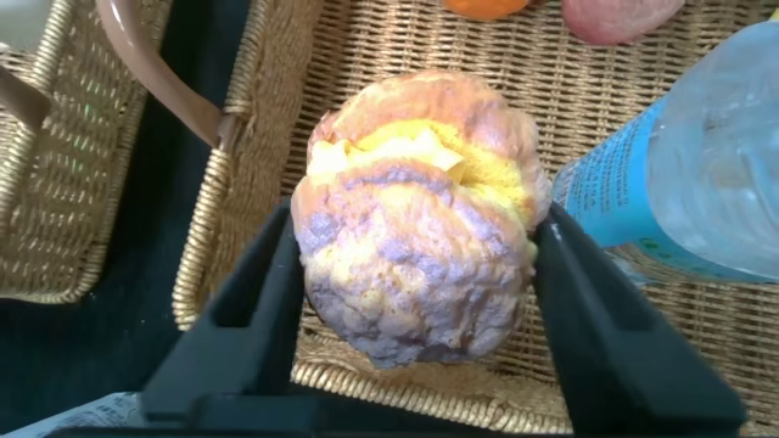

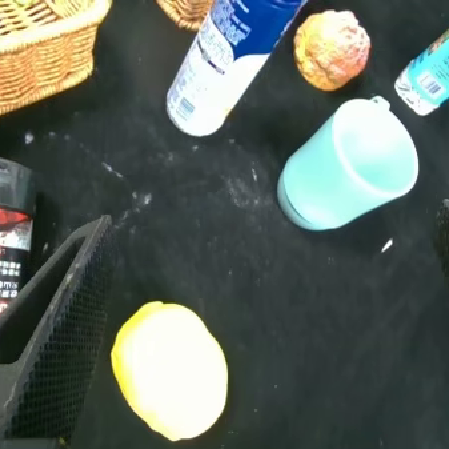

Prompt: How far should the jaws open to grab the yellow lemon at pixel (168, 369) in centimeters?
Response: 5.9

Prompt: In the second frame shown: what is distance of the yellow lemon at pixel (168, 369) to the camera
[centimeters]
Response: 23.6

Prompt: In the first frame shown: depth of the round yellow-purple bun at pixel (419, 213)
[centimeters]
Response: 8.2

